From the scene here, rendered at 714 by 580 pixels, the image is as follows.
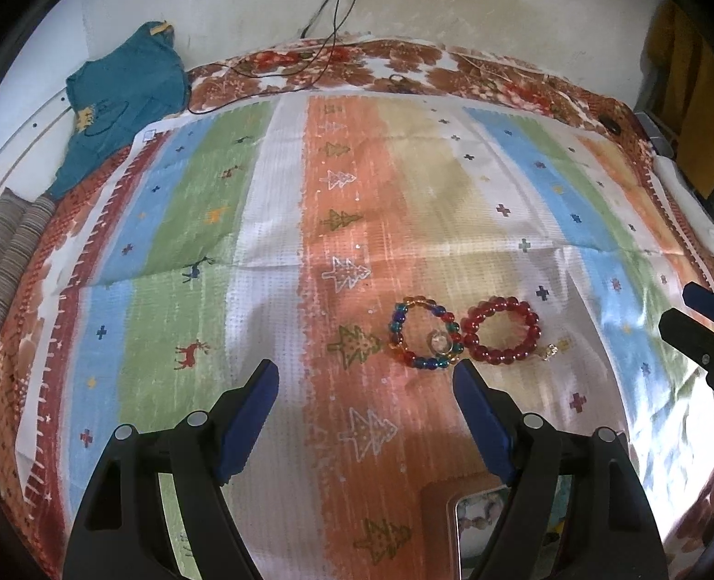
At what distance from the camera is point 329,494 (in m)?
0.150

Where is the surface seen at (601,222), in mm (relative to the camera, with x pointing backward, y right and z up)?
(-307, 380, 107)

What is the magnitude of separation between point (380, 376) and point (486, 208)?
227mm

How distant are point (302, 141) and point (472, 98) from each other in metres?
0.447

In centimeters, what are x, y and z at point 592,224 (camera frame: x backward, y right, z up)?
(-30.1, 34.6, 9.8)

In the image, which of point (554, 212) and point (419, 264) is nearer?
point (419, 264)

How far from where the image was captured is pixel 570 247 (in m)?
0.264

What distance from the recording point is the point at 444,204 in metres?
0.295

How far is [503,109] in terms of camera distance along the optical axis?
493 millimetres

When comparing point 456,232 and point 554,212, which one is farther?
point 554,212

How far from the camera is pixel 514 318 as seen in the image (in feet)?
0.741

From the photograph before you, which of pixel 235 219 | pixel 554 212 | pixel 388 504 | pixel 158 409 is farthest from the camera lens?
pixel 554 212

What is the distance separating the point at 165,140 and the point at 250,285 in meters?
0.443

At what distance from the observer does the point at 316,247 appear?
26.2 centimetres

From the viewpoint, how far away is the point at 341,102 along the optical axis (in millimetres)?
434

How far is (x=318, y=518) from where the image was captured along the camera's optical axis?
13.9cm

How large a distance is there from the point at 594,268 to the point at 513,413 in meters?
0.306

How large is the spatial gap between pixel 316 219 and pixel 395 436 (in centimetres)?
21.3

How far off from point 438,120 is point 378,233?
0.996ft

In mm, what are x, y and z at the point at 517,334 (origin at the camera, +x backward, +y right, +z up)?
(-218, 142, -39)

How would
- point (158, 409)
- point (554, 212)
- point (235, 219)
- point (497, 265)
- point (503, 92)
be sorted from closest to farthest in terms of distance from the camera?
1. point (158, 409)
2. point (497, 265)
3. point (235, 219)
4. point (554, 212)
5. point (503, 92)

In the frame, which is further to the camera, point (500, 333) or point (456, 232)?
point (456, 232)

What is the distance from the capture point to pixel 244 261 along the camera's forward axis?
0.815ft
